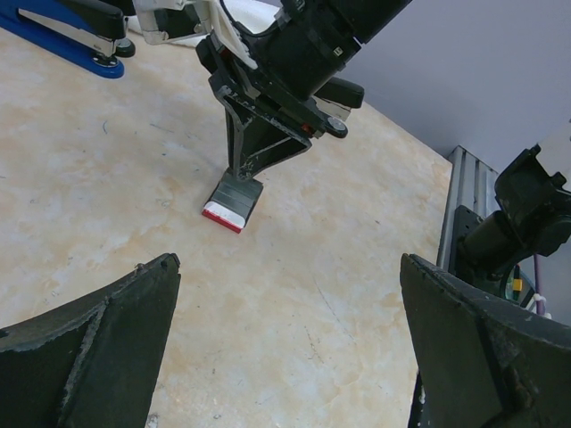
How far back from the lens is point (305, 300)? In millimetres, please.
Approximately 334 mm.

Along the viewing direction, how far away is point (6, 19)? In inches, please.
Roughly 15.1 in from the viewpoint.

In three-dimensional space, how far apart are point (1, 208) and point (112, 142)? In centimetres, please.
Somewhere around 11.3 cm.

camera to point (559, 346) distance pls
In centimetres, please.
It's roughly 6.4 cm from the lens.

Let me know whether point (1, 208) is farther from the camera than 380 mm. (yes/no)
No.

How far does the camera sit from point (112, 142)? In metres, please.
0.354 m, roughly.

